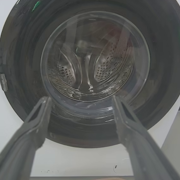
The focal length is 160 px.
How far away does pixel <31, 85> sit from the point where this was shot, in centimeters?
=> 42.1 centimeters
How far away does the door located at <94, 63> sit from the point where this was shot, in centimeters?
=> 48.3 centimeters
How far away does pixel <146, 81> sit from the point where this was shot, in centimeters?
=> 46.2 centimeters
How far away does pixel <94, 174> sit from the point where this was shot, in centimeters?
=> 63.7 centimeters
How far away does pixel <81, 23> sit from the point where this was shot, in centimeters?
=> 39.6 centimeters
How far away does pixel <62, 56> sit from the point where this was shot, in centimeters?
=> 44.9 centimeters
